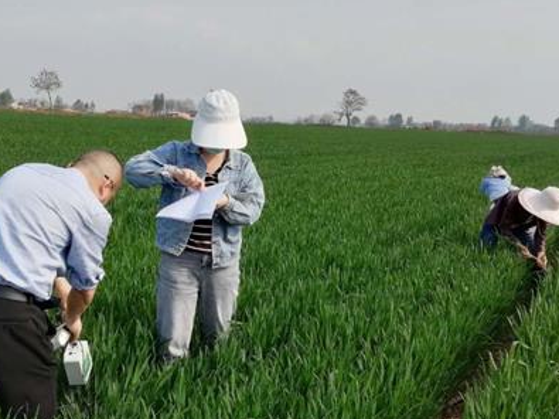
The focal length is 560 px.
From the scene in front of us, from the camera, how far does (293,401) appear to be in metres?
2.54

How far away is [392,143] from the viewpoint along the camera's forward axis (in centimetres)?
4087

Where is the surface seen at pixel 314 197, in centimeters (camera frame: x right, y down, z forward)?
(68, -23, 1117)

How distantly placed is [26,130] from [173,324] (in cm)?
2886

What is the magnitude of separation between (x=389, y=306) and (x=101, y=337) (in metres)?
2.09

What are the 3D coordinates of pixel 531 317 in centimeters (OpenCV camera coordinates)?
(185, 81, 432)

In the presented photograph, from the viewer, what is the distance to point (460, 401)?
376 centimetres

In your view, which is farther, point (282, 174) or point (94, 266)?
point (282, 174)

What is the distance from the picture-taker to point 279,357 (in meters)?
2.96

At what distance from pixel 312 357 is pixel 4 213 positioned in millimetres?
1734

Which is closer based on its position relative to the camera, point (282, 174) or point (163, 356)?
point (163, 356)

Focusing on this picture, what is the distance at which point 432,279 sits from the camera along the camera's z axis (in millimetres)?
5152

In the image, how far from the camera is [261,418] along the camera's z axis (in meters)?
2.40

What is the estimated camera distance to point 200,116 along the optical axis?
3.06 m

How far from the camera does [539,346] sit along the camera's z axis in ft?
11.5

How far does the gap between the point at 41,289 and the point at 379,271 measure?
12.6 ft

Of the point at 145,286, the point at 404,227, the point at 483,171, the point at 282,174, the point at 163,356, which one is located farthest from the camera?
the point at 483,171

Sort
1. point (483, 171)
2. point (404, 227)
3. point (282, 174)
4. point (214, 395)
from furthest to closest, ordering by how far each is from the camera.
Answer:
point (483, 171), point (282, 174), point (404, 227), point (214, 395)

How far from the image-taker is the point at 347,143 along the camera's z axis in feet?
118

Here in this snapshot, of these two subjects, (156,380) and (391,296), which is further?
(391,296)

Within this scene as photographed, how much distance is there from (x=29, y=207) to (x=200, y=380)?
121 centimetres

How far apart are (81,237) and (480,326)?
10.6 feet

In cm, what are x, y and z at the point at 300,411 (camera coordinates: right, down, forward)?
(9, 89, 245)
